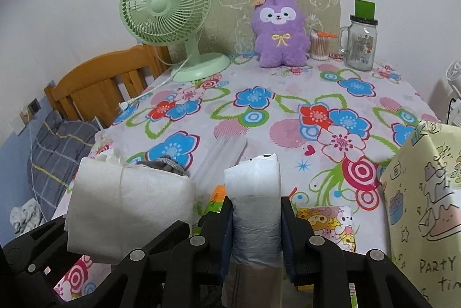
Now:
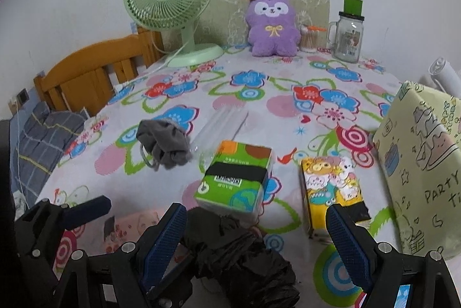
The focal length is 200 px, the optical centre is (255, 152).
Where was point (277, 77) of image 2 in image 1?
[283, 95]
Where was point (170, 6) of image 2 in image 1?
[168, 20]
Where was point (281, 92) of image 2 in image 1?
[287, 115]
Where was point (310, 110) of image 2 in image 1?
[316, 137]
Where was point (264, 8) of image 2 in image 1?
[270, 15]
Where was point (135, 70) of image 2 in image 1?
[143, 80]
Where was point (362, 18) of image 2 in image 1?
[375, 23]
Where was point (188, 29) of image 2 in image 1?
[191, 41]
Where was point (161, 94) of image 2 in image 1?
[164, 116]
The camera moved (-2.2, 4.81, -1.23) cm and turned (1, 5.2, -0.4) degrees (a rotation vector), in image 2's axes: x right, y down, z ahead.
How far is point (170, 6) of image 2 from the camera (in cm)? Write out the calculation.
In image 1: (168, 20)
Lens distortion: too large to triangulate
Depth ≈ 31.6 cm
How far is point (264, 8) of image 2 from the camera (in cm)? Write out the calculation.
In image 1: (270, 15)
Lens distortion: too large to triangulate
Depth ≈ 42.9 cm
